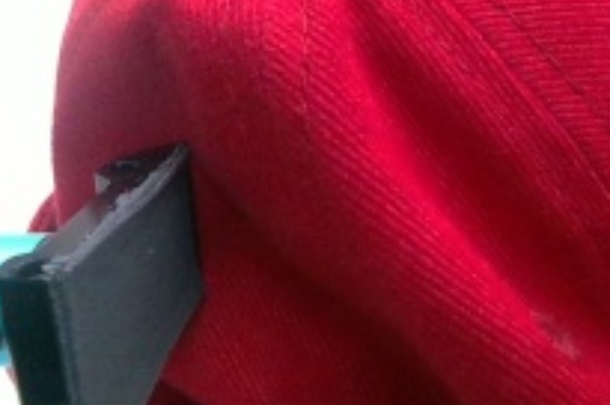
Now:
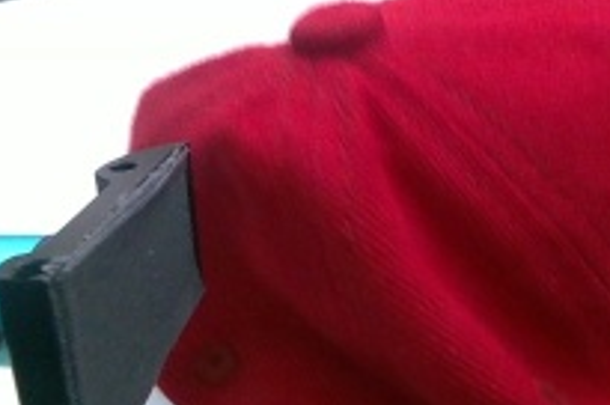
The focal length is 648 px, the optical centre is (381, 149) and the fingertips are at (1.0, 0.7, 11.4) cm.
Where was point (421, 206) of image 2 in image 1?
[400, 96]
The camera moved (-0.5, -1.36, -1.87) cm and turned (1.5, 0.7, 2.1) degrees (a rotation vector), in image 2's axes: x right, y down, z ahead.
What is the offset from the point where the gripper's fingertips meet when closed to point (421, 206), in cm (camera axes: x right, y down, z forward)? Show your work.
Match in image 1: (400, 96)
Lens distortion: small
Without the rotation = (400, 96) rotated by (-1.5, -0.7, -2.1) degrees = (390, 113)
Parallax in y = 113 - 206 = -93 px
Pixels from centre = 113 - 149 = -36 px
Depth = (focal length · move down - pixels from centre · move ahead) / parallax = (648 · (-1.36) - (-36) · (-1.87)) / (-93) = (-881.28 - 67.32) / (-93) = -948.6 / (-93) = 10.2 cm
Right of the camera = (x - centre x) · depth / focal length = (421 - 381) · 10.2 / 648 = 0.6 cm
Down from the camera = (y - centre y) · depth / focal length = (206 - 149) · 10.2 / 648 = 0.9 cm
Offset = (right, down, depth) - fingertips = (0.6, 0.9, 10.2) - (1.0, 0.7, 11.4) = (-0.4, 0.2, -1.2) cm
Between the fingers? yes
